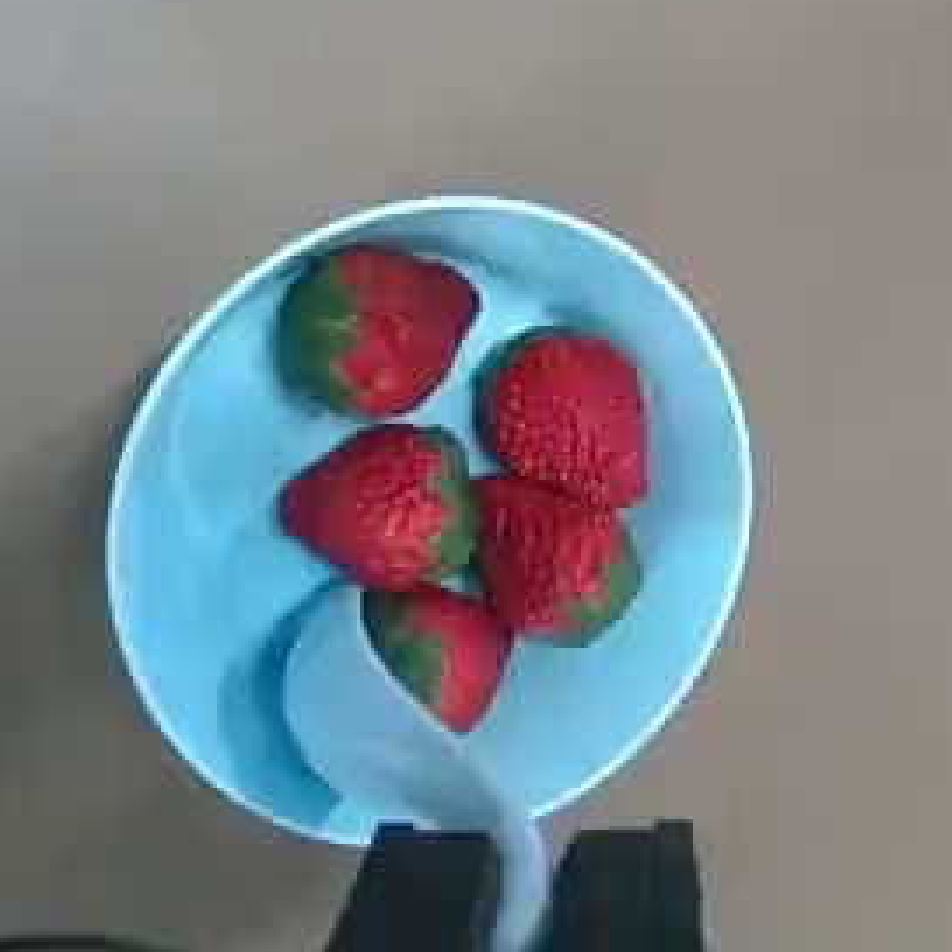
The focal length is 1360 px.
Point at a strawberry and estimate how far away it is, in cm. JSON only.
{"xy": [372, 320], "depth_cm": 24.1}
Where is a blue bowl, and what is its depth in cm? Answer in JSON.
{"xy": [215, 589], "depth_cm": 25.5}
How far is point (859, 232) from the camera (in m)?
0.32
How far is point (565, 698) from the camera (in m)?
0.27
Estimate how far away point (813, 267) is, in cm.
32.1
